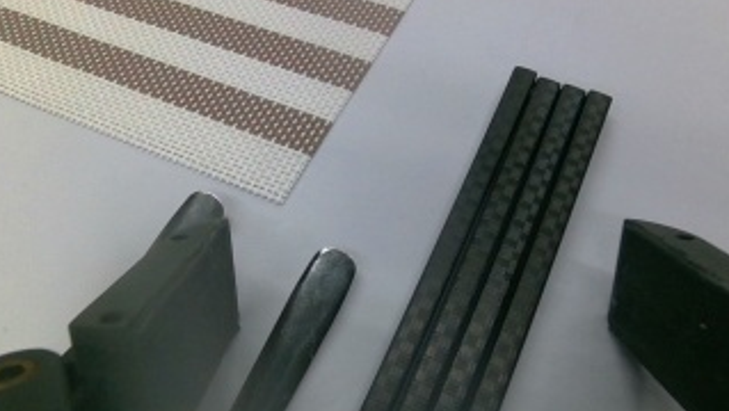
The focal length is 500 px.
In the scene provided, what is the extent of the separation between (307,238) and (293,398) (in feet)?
0.111

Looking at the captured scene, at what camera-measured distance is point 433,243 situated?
4.29 inches

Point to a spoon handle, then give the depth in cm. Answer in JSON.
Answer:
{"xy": [284, 366], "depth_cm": 9.5}

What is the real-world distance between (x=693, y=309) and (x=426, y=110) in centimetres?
7.8

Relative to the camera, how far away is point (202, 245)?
0.078 metres

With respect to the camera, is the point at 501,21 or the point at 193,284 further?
the point at 501,21

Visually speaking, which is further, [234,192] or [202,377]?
[234,192]

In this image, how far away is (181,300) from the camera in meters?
0.069

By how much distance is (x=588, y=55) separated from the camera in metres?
0.135

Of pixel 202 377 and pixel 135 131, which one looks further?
pixel 135 131

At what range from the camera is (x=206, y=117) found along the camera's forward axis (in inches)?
5.06

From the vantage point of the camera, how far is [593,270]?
10.5cm

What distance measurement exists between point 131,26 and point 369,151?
0.272 feet

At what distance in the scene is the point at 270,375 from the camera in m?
0.094

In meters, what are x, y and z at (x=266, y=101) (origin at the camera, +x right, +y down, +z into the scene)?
(-0.025, -0.027, 0.130)

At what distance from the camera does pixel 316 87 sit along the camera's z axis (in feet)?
0.434

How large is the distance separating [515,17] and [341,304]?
0.323ft

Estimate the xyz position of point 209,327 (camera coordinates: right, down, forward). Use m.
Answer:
(-0.025, 0.019, 0.079)
